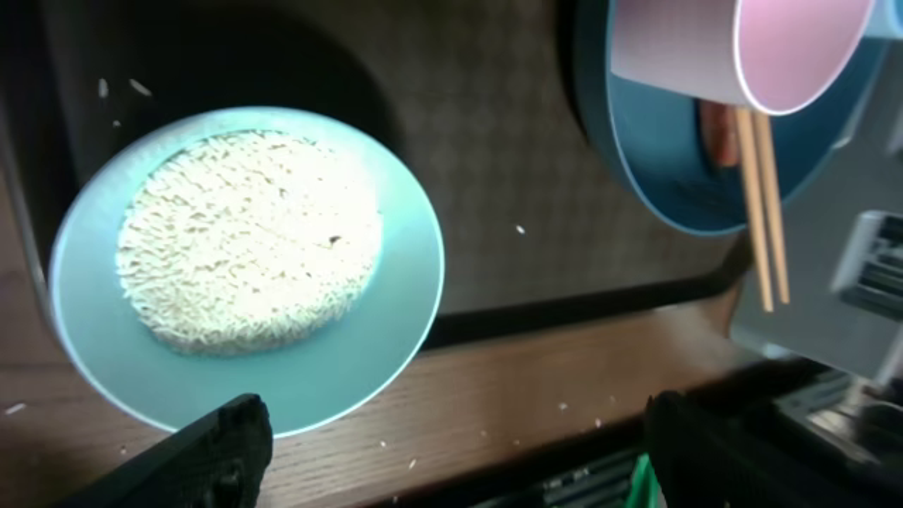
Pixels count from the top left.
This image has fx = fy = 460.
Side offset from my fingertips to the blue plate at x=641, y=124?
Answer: 4.1in right
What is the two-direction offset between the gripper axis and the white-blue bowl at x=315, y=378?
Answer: 2.2in left and 2.2in down
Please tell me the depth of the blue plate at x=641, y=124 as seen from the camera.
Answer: 10.0in
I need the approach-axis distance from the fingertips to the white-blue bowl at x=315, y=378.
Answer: 2.9in
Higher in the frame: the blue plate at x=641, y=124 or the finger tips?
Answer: the blue plate at x=641, y=124
